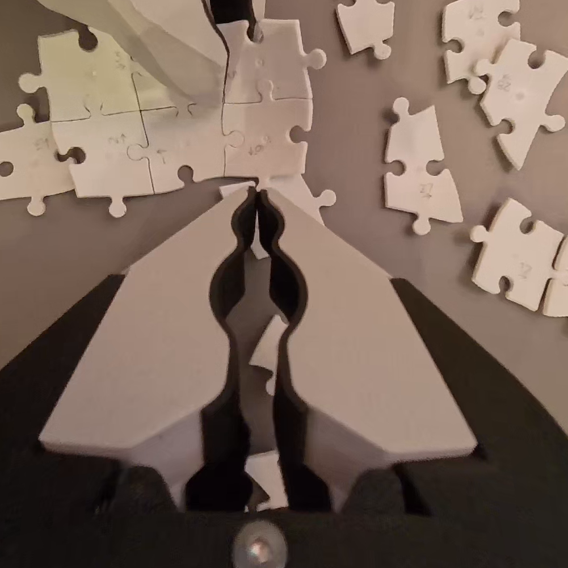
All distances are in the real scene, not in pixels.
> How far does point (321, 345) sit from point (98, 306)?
43 millimeters or so.
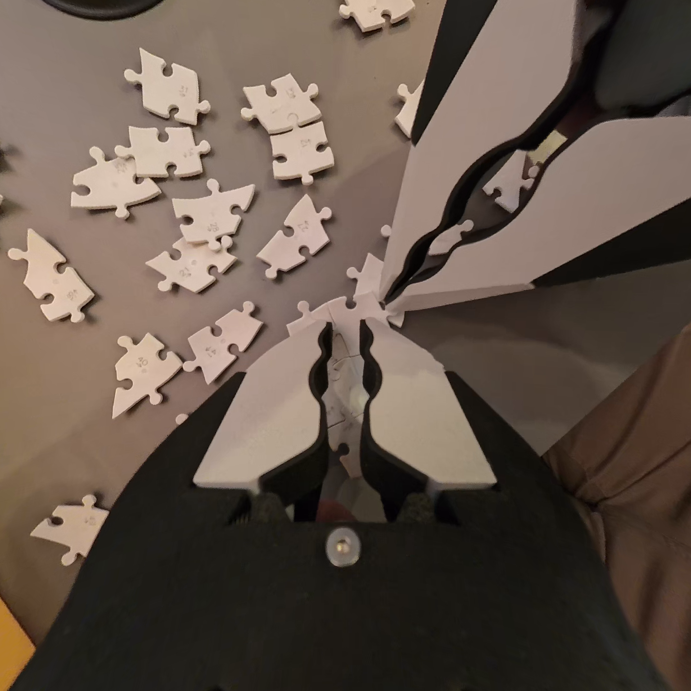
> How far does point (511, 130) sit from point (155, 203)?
156 millimeters or so.
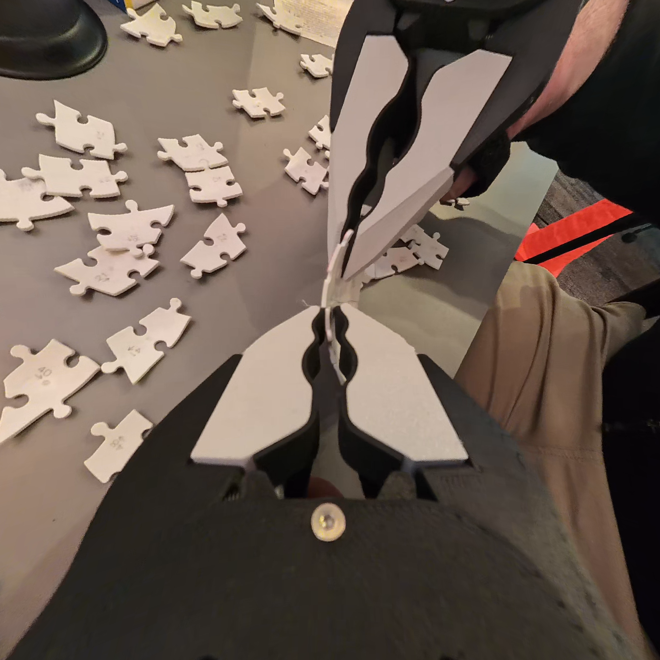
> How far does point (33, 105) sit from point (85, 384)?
162 millimeters or so.
